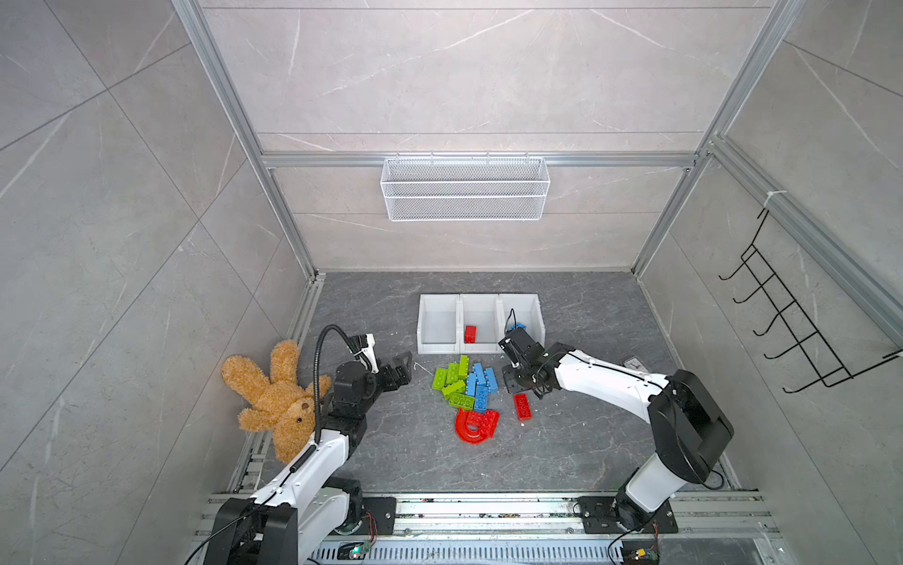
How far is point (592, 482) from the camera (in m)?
0.798
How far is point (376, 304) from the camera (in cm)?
114.0
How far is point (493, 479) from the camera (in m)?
0.803
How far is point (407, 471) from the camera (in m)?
0.812
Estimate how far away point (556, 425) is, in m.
0.882
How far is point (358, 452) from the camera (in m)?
0.838
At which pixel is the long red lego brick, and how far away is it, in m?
(522, 405), 0.902 m
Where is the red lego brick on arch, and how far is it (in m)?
(487, 421), 0.861 m
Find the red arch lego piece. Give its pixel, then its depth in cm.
(464, 432), 86.3 cm
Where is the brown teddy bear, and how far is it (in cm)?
(282, 408), 82.5 cm
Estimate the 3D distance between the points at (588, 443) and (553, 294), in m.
0.490
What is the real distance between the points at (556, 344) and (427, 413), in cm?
41.5
